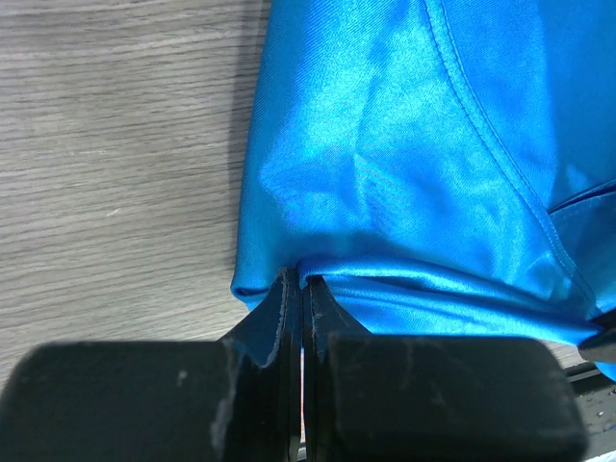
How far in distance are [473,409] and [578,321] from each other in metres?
0.231

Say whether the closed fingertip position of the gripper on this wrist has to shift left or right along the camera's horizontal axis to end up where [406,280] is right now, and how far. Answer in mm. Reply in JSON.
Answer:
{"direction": "right", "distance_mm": 48}

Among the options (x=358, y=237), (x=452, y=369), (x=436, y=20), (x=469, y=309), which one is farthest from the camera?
(x=469, y=309)

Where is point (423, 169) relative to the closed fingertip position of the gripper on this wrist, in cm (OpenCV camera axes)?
(5.1, -4.4, 0.6)

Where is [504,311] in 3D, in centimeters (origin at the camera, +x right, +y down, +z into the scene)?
(10.3, 4.1, 19.8)

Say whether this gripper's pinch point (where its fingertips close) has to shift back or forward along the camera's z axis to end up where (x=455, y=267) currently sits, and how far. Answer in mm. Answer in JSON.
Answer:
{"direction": "forward", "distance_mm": 35}

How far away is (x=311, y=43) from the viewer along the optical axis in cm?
12.0

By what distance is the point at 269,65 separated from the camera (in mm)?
120

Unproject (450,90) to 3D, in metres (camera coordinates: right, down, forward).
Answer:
(0.054, -0.054, 0.142)

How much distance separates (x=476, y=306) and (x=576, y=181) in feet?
0.253

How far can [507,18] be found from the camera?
5.28 inches

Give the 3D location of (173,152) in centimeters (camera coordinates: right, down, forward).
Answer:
(-4.6, -2.7, 12.8)

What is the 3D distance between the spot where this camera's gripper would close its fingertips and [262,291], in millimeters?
20

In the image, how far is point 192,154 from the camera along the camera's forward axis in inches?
5.12

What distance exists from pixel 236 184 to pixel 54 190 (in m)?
0.060

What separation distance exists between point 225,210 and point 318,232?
0.124ft

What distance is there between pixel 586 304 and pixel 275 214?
0.196 meters

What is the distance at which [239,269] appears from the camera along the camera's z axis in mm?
152

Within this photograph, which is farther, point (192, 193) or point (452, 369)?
point (192, 193)

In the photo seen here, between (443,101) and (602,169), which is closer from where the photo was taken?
(443,101)

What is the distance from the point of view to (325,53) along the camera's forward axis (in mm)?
122

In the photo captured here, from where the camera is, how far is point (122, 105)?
117mm

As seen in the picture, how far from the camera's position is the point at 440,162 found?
0.156 meters

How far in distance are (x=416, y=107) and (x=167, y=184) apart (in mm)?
95

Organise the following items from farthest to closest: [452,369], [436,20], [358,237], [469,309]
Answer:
[469,309], [358,237], [436,20], [452,369]

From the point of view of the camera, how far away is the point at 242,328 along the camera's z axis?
0.087 meters

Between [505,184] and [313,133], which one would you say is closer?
[313,133]
